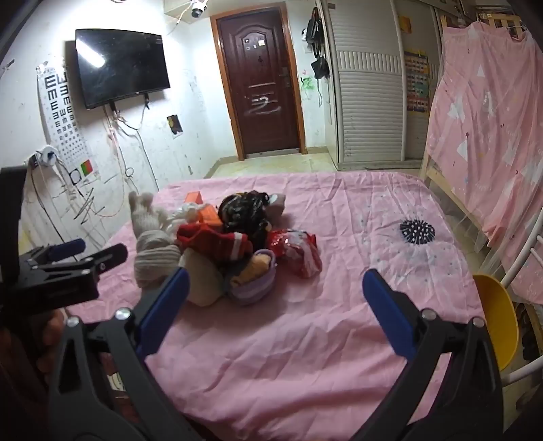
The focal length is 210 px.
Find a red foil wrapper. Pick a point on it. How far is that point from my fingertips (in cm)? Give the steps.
Where the fingertips would meet: pixel (276, 271), depth ≈ 12.9 cm
Red foil wrapper: pixel (299, 251), depth ≈ 20.6 cm
Ahead = object depth − fingertip depth = 20.6 − 12.9 = 7.7 cm
Right of the fingertips ≈ 2.3 cm
Down from the fingertips ≈ 0.1 cm
Distance = √(ahead² + right² + down²) = √(7.7² + 2.3² + 0.1²) = 8.0 cm
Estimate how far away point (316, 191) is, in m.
0.342
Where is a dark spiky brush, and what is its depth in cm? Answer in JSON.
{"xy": [416, 231], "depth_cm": 23.2}
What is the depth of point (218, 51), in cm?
187.2
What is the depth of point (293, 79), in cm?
207.8
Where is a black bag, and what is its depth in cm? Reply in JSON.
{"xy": [243, 211], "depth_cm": 24.4}
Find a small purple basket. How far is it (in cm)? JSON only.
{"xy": [254, 284], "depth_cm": 18.1}
